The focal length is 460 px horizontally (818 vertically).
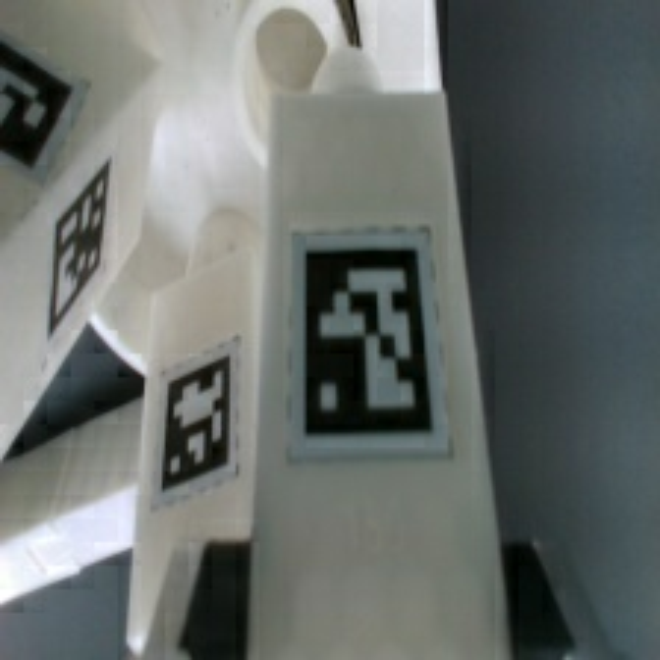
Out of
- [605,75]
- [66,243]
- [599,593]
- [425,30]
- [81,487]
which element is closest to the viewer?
[66,243]

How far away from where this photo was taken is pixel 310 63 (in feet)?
0.497

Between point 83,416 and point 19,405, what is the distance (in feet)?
0.410

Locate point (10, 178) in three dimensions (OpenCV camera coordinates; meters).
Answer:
(-0.059, -0.015, 0.085)

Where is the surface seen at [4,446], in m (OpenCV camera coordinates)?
(-0.068, 0.014, 0.096)

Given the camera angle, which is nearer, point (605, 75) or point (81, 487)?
point (605, 75)

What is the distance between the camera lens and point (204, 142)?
0.505ft

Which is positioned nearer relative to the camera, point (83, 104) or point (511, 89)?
point (83, 104)

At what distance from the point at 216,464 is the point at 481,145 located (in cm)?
11.6

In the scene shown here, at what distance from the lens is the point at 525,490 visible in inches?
9.97

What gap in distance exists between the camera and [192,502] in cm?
12.4

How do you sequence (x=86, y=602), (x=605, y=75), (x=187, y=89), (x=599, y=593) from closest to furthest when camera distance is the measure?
(x=187, y=89), (x=605, y=75), (x=86, y=602), (x=599, y=593)

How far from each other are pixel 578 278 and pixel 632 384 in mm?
55

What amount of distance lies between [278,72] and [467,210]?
0.266 feet

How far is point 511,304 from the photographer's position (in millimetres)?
204

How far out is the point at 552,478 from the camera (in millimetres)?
251

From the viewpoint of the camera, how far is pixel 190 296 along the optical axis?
0.145m

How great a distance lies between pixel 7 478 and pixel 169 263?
11.1 centimetres

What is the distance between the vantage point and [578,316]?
0.687 feet

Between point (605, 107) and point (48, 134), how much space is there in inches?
6.99

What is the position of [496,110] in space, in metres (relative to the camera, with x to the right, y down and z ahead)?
(0.059, -0.044, 0.170)

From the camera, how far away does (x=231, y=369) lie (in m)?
0.133
